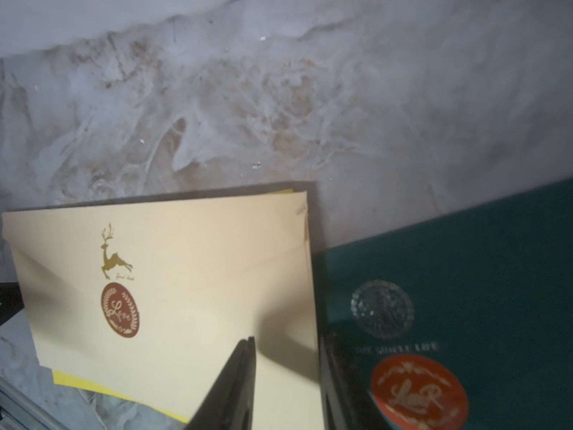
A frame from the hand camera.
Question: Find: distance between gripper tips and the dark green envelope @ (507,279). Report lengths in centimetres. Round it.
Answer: 8 cm.

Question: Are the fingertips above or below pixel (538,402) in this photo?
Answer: Above.

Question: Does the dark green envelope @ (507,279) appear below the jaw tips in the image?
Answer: No.

